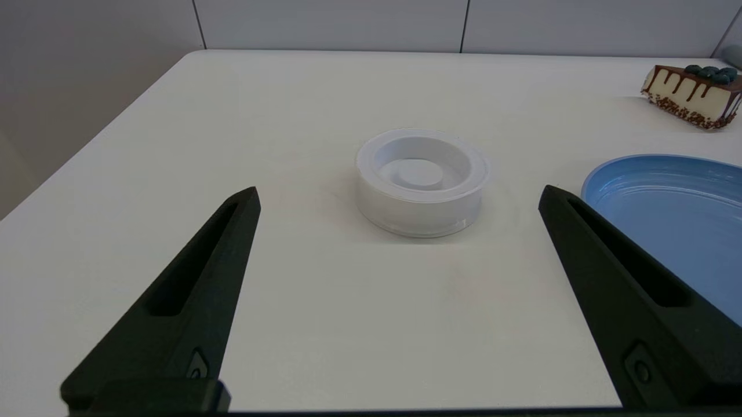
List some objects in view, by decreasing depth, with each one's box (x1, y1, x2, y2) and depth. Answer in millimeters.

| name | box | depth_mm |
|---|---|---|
| cake slice | [641, 65, 742, 129] | 397 |
| blue plate | [581, 155, 742, 325] | 296 |
| clear round plastic container | [356, 129, 490, 237] | 292 |

